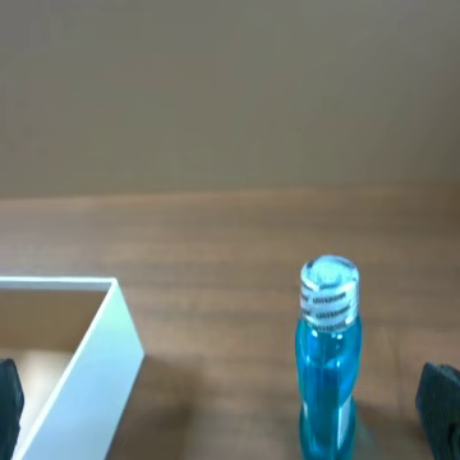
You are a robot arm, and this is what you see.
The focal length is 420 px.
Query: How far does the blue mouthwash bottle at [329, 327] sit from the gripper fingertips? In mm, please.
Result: The blue mouthwash bottle at [329, 327] is 144 mm away.
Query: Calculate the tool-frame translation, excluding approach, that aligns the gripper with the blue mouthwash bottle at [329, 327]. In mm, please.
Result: The sideways and vertical offset from the gripper's axis to the blue mouthwash bottle at [329, 327] is 53 mm right and 72 mm down.
